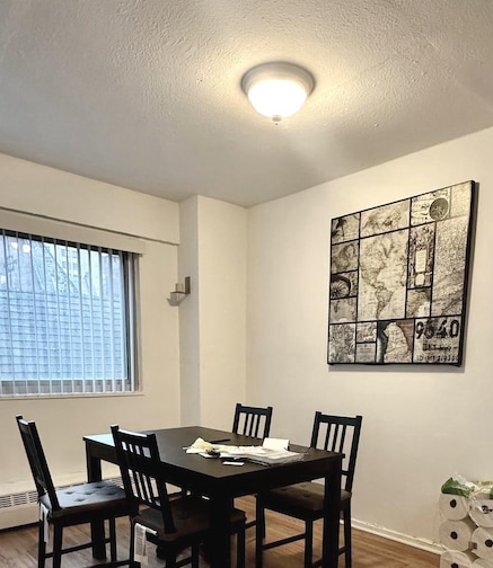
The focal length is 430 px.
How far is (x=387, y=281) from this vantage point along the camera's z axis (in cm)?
307

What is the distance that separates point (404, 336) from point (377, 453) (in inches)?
33.9

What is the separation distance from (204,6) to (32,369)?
2742 millimetres

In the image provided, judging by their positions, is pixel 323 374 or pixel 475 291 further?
pixel 323 374

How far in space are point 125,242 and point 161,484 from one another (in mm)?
2311

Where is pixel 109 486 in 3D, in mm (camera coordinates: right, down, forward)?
(-783, 1153, 2434)

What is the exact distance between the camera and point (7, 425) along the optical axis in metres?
2.97

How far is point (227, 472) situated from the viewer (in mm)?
1863

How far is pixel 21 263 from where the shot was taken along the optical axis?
3.16 meters

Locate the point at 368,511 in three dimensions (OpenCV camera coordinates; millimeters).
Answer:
(849, 1601, 3156)

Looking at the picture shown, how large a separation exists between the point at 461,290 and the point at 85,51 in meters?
2.45

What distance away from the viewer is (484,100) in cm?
238

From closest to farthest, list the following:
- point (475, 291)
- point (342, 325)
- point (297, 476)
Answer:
point (297, 476) < point (475, 291) < point (342, 325)

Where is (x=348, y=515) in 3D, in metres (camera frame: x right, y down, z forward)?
(0.56, 1.30, 2.49)

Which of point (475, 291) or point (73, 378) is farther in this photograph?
point (73, 378)

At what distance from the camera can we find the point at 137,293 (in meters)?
3.81

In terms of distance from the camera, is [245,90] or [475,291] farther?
[475,291]

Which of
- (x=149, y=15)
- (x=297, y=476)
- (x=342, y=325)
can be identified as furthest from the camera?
(x=342, y=325)

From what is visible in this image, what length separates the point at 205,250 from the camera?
3.87 meters

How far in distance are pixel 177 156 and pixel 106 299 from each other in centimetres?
142

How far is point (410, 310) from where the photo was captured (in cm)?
294

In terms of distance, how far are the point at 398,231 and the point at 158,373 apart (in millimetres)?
2340

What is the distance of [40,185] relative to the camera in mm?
3123
